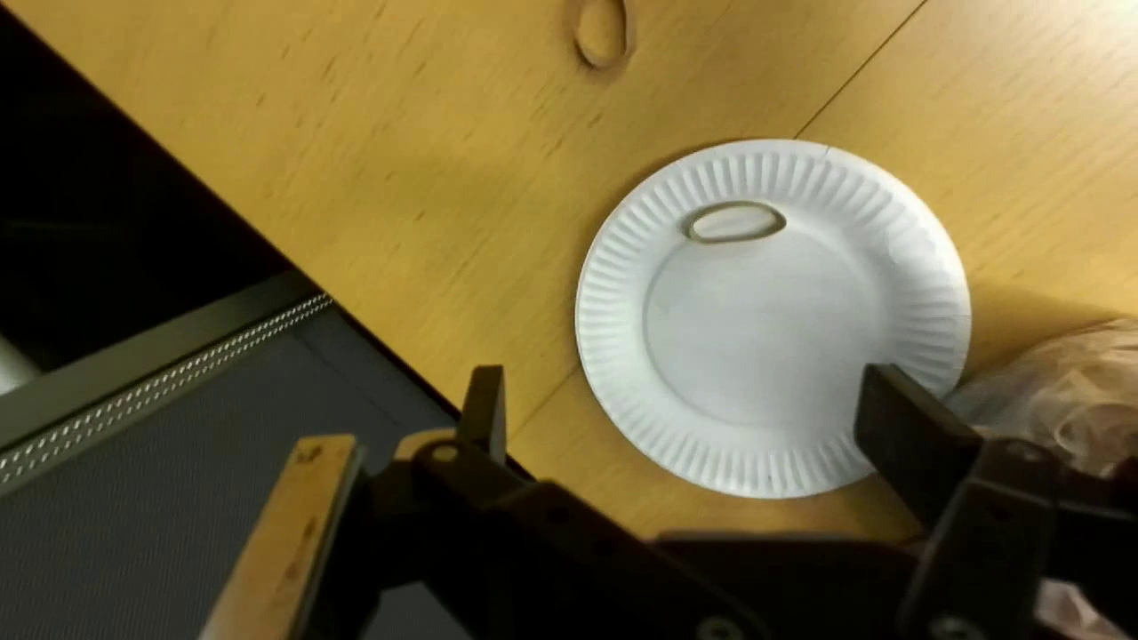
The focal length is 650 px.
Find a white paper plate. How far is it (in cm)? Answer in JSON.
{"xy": [765, 330], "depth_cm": 41.2}
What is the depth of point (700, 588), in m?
0.075
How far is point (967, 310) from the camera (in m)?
0.364
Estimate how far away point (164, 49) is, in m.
0.487
